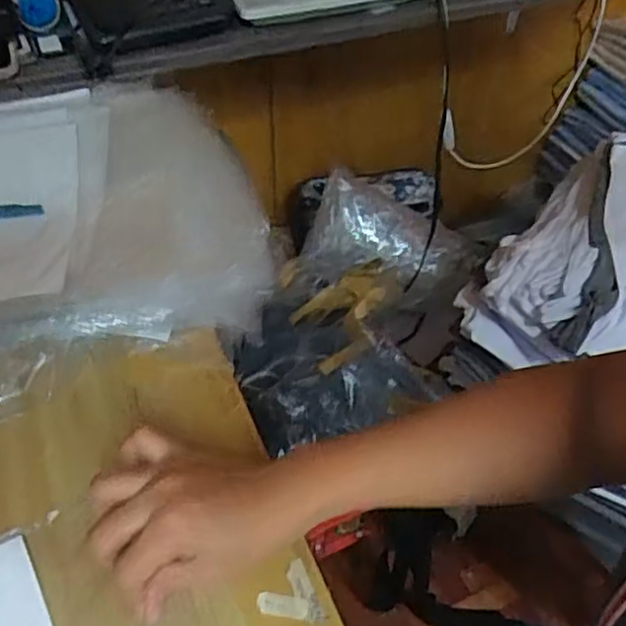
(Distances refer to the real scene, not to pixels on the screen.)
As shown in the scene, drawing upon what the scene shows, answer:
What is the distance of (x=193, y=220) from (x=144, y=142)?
9.8cm

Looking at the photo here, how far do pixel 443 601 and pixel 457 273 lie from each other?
0.633 m

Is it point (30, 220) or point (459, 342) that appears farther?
point (459, 342)

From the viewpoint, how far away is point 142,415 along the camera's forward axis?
46.7cm

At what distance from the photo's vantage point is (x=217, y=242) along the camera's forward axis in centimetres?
53.1

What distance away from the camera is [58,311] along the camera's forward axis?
483mm

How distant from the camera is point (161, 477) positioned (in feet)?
1.131

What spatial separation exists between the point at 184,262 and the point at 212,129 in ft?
0.546

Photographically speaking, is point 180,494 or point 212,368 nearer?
point 180,494

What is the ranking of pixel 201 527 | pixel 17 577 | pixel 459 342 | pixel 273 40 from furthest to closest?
pixel 459 342 → pixel 273 40 → pixel 17 577 → pixel 201 527

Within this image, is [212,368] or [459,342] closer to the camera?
[212,368]

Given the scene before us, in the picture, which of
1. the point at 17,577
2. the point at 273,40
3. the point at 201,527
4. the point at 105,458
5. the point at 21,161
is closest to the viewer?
the point at 201,527

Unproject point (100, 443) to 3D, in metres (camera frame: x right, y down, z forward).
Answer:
(-0.143, 0.088, 0.450)

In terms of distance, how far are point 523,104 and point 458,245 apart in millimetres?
387

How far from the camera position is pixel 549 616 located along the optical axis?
118.8 cm

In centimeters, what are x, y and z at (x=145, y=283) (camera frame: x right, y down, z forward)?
(-12.3, -2.1, 49.9)

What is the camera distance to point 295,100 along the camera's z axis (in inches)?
39.11

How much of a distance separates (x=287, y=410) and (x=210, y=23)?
0.444m

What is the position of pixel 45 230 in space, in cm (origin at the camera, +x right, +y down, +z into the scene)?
(-20.5, -6.3, 51.9)

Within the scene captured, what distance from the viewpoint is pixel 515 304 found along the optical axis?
0.775 meters

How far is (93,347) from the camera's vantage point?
50.3 centimetres

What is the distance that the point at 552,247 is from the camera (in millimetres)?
795

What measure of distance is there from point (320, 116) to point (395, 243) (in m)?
0.235
